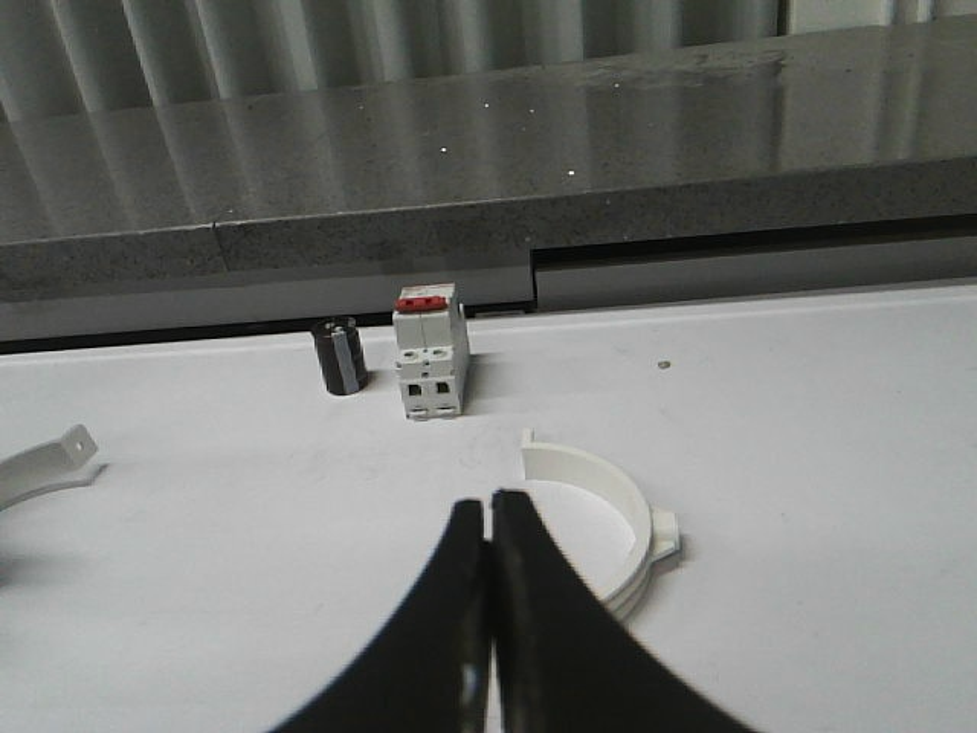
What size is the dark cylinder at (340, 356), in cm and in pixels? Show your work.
Real size ≈ 5.2 cm
Edge pixels: (330, 318), (351, 393)
Size in the image = √((351 - 330)² + (393 - 318)²) = 78 px
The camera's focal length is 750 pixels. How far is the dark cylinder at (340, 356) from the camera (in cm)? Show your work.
Depth = focal length × real size / size in the image = 750 × 5.2 / 78 = 50.0 cm
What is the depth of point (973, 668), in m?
0.278
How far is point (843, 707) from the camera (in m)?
0.271
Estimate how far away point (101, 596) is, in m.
0.367
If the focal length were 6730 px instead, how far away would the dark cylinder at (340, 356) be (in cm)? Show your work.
Depth = focal length × real size / size in the image = 6730 × 5.2 / 78 = 448.7 cm
